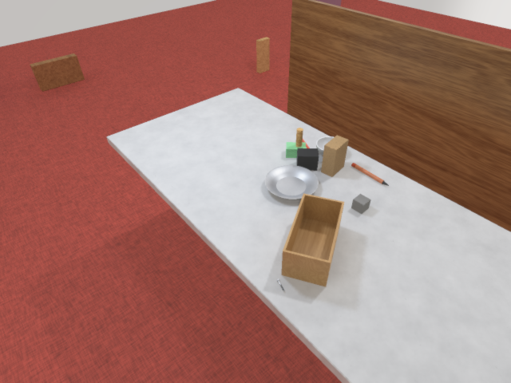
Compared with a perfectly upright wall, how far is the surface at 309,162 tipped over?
0°

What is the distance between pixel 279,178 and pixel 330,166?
0.155 m

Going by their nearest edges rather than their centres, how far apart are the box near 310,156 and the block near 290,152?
0.020 m

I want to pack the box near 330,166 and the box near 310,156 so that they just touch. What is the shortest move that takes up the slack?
0.014 m

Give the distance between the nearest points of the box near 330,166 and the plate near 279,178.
0.041 m

